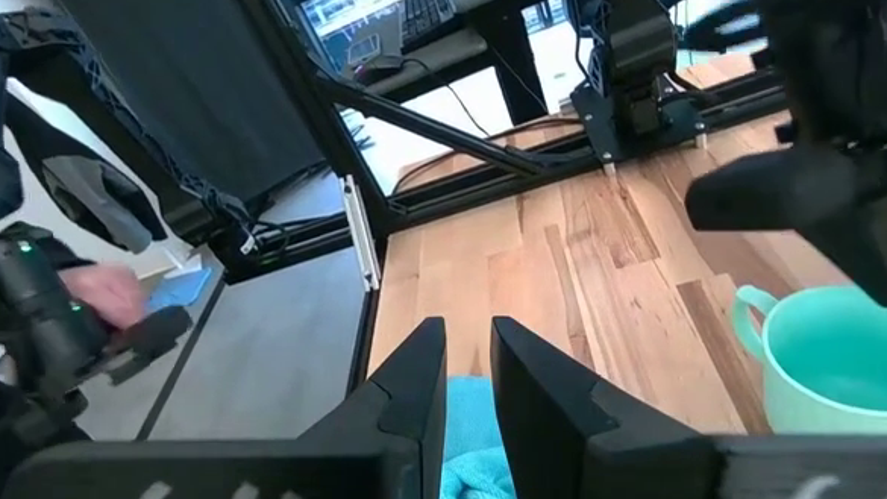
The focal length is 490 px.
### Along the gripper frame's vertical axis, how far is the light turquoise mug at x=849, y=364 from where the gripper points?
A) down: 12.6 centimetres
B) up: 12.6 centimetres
A)

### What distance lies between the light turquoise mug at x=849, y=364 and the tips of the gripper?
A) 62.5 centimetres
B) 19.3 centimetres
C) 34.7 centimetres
C)

